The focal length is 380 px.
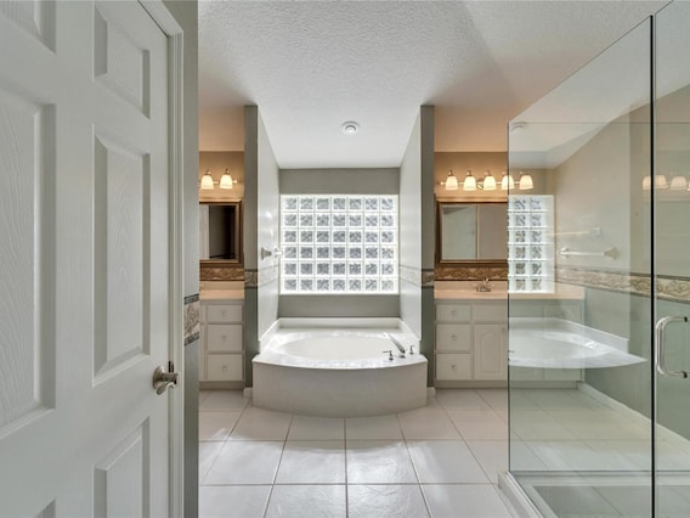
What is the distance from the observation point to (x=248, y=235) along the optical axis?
346 cm

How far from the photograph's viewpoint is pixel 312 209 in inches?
187

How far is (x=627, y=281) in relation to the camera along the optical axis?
166 cm

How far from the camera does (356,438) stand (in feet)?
8.60

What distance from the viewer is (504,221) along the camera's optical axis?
4.31 metres

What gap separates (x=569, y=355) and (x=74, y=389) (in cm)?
211

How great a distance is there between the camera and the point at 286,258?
4.73 m

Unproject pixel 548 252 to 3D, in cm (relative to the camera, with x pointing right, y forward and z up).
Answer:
(116, 214, 4)

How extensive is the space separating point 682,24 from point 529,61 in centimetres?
135

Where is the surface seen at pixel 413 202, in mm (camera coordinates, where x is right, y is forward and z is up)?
(686, 3753, 561)

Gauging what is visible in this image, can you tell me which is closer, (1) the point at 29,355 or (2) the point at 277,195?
(1) the point at 29,355

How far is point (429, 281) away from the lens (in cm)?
343

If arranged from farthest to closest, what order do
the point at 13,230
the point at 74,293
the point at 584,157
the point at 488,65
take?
the point at 488,65 → the point at 584,157 → the point at 74,293 → the point at 13,230

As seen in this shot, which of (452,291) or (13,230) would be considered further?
(452,291)

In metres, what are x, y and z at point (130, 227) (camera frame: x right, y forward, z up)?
(-0.59, 1.05, 0.09)

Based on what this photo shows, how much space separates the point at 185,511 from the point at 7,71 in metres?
1.44

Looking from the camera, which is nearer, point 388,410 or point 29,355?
point 29,355

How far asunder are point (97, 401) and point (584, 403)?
2.04 metres

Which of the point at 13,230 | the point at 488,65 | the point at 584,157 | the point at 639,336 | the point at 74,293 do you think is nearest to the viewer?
the point at 13,230

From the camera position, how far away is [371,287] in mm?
4751

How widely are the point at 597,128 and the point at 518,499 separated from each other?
1.87m

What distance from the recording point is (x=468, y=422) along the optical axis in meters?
2.89

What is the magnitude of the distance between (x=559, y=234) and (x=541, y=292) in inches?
13.6
